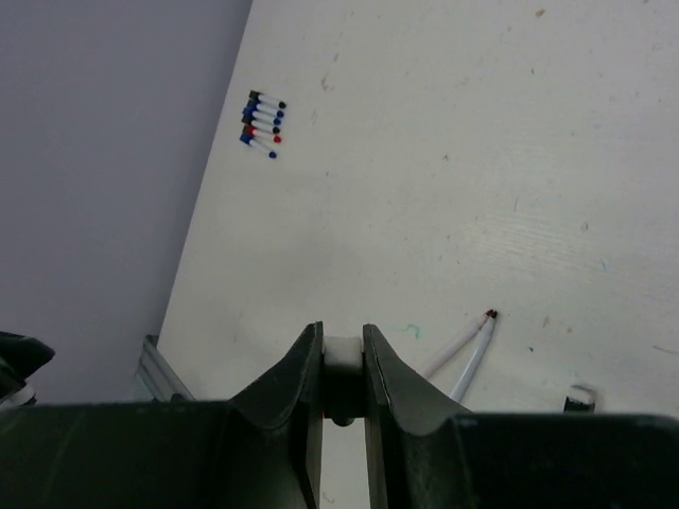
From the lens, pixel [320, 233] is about 0.46m away.
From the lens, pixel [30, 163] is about 0.61m away.
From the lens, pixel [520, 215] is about 0.29m away.
